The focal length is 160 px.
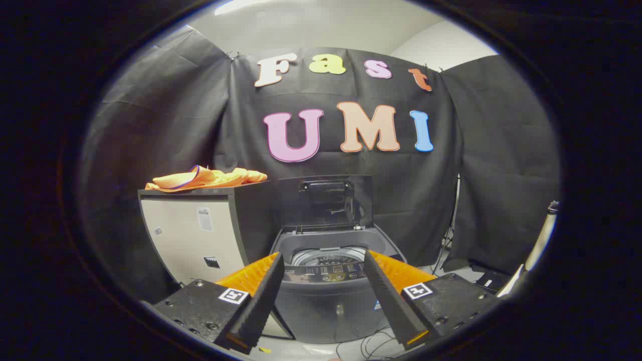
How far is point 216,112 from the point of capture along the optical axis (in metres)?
0.644

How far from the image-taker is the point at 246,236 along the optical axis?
333 mm

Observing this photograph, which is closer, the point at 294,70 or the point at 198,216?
the point at 198,216

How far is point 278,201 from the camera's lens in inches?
23.03

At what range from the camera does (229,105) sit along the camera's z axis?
0.701 m

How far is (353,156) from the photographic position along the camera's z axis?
2.567 feet

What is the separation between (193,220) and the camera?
0.296m

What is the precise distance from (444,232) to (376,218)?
23.88 inches

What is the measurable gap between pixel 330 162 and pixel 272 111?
44.5 cm

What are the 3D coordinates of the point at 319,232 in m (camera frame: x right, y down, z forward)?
(-0.018, 0.191, 0.580)

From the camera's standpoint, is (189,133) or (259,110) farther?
(259,110)

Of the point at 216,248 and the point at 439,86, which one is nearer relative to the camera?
the point at 216,248

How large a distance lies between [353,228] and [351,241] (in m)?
0.058

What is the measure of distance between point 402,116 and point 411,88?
11.81 inches

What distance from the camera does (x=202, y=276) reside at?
318mm

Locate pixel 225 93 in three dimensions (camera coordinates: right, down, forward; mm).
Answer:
(-573, -629, 677)

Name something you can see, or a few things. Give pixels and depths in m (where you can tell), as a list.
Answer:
- pale pole [539, 243]
- grey top-loading washing machine [328, 281]
- pale cabinet [193, 235]: 0.301 m
- steel drum [328, 257]

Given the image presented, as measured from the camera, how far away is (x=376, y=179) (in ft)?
2.647
